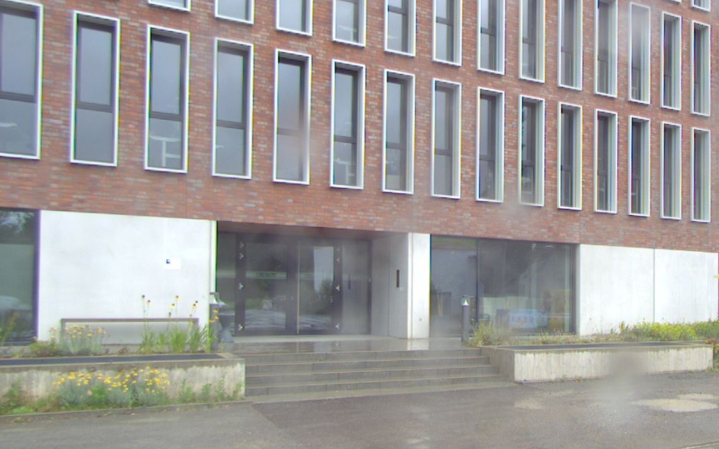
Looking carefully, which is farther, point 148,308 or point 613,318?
point 613,318

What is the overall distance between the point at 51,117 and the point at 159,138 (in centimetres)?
207

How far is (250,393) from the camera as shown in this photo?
10774 millimetres

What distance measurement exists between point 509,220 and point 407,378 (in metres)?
7.51

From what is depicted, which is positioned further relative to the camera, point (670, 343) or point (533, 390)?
point (670, 343)

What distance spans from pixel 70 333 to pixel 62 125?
450cm

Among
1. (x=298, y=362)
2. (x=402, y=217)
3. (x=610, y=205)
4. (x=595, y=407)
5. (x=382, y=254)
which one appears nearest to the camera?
(x=595, y=407)

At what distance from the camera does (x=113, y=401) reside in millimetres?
9608

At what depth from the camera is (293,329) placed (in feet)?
58.8

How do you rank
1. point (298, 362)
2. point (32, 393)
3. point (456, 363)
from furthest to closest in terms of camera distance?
point (456, 363) → point (298, 362) → point (32, 393)

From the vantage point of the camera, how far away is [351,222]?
16471 mm

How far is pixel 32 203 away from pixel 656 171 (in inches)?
663

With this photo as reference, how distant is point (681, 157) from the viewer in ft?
67.9

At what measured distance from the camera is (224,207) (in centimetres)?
1542

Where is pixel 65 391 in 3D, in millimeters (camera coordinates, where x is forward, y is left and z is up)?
(9614, 3980, -2220)

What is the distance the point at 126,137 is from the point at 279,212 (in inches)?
136

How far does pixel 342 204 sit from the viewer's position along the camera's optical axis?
16.4 m

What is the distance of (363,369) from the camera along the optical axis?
1209 centimetres

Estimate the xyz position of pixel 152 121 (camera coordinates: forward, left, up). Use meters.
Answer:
(15.05, 4.29, 2.06)

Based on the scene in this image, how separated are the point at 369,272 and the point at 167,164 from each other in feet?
21.0

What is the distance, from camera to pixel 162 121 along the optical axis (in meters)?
15.2

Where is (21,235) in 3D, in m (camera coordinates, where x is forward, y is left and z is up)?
(14.14, 6.55, -0.26)

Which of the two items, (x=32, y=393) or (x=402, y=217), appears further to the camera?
(x=402, y=217)
